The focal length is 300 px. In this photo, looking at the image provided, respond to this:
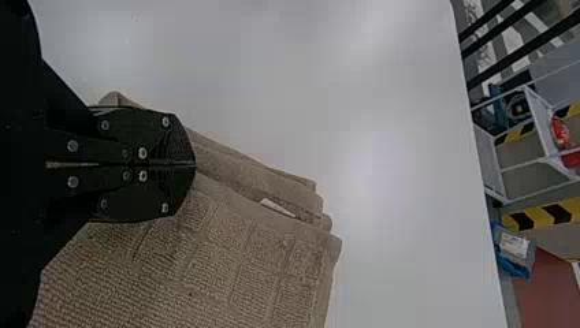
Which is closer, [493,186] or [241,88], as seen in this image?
[241,88]

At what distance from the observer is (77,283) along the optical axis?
17.6 centimetres

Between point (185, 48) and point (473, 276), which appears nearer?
point (185, 48)

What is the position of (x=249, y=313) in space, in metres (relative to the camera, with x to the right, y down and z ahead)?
(-0.032, 0.107, 0.210)

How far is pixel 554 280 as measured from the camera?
6.763ft

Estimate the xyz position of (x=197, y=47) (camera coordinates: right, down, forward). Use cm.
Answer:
(-9.5, -11.4, 29.0)

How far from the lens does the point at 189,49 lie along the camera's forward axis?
0.284 metres

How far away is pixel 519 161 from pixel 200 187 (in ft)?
7.966

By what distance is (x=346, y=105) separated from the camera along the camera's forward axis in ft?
1.206

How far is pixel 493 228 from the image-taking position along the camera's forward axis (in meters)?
1.805

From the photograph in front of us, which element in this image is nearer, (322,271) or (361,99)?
(322,271)

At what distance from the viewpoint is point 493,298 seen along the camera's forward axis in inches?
13.61

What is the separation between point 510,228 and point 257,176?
2.292 metres

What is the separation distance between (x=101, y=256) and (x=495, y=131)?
9.315ft

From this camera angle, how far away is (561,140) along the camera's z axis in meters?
1.652

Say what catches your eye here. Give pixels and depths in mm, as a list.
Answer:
- small white tag [277,207]: 256 mm

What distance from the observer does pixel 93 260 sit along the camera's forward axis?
0.183m

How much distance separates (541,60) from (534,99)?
64.5 centimetres
